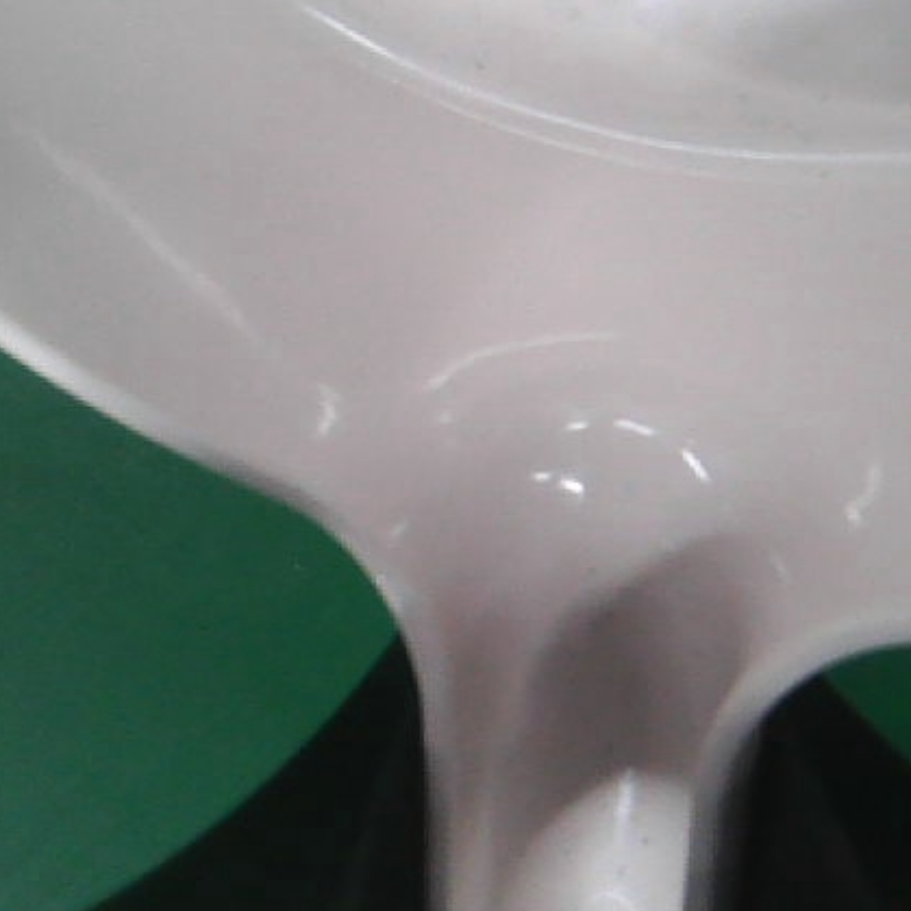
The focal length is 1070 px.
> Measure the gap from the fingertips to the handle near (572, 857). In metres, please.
0.02 m
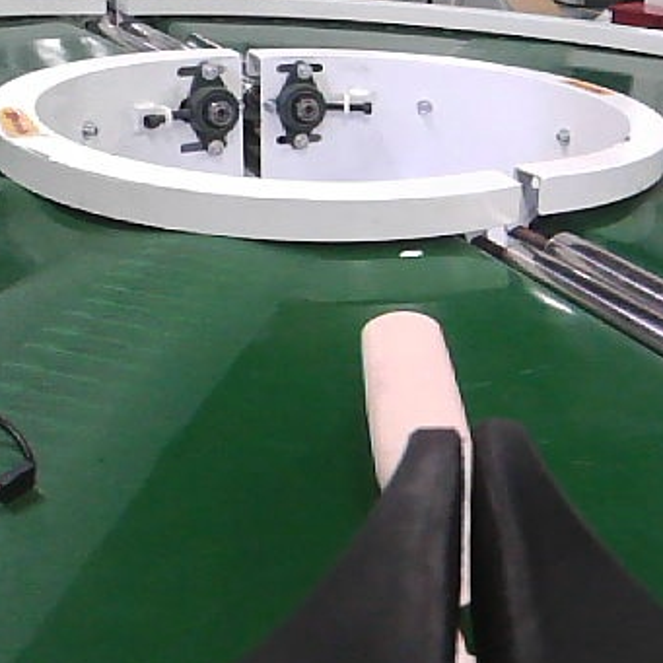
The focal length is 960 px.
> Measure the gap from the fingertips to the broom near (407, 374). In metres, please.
0.28 m
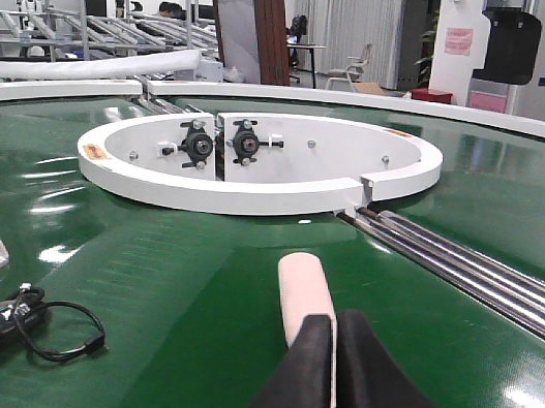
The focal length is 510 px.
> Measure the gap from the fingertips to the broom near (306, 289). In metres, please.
0.28 m
